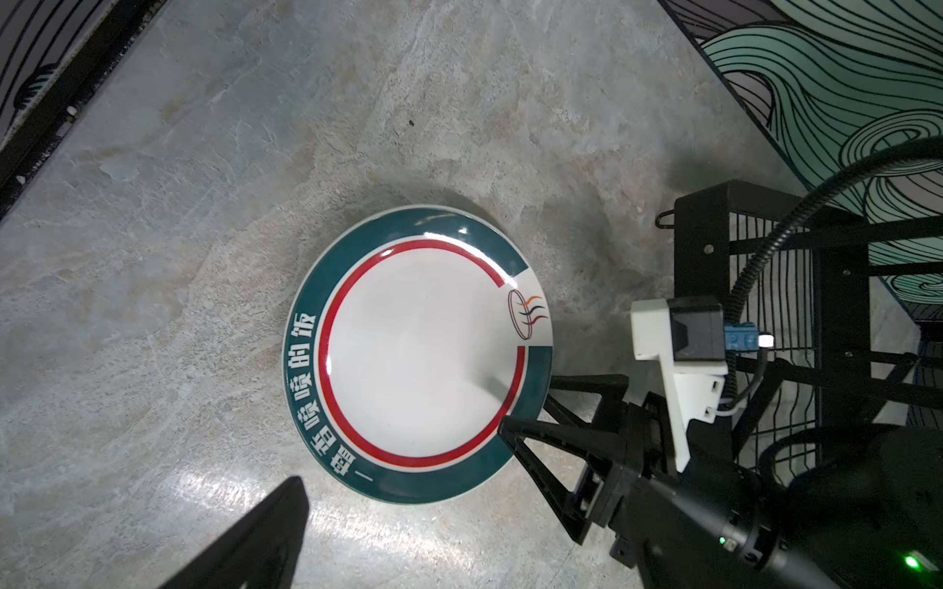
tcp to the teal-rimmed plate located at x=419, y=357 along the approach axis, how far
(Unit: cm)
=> about 14.7 cm
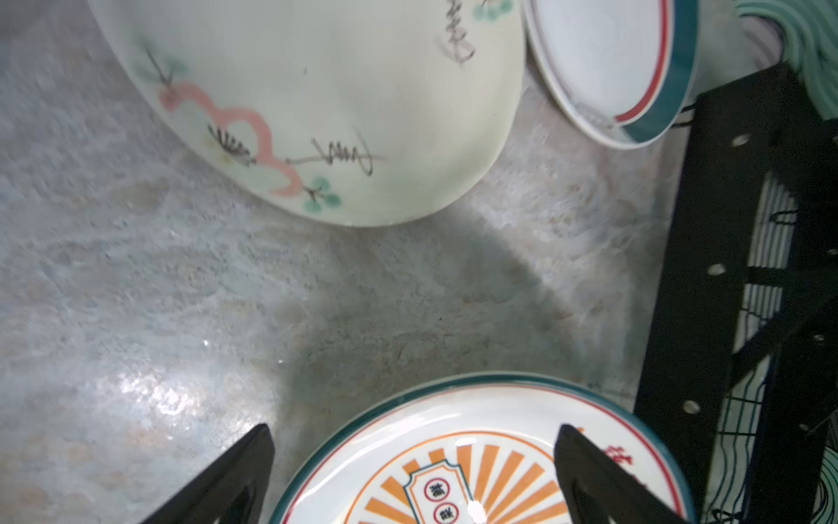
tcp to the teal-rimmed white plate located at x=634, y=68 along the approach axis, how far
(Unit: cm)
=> about 22.5 cm
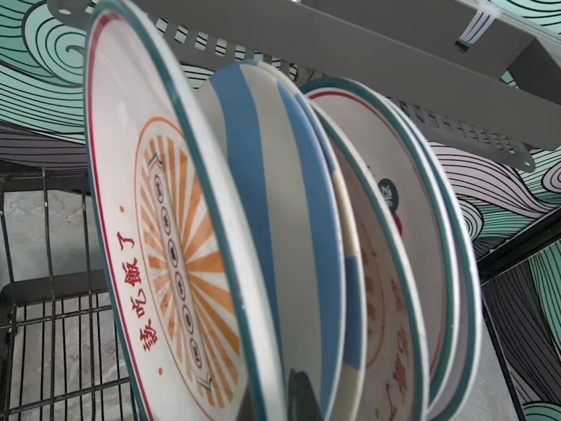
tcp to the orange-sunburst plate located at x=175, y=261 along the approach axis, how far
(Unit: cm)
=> about 6.4 cm
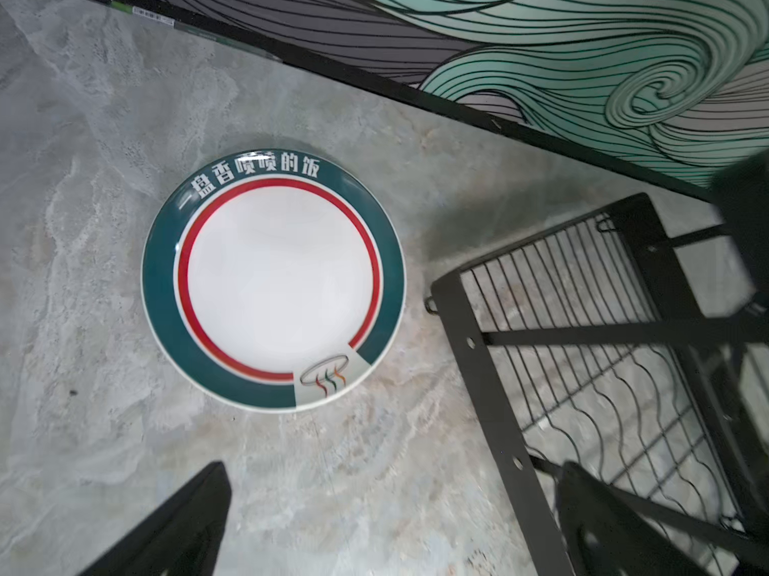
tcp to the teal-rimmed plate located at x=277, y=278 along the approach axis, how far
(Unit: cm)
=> about 19.6 cm
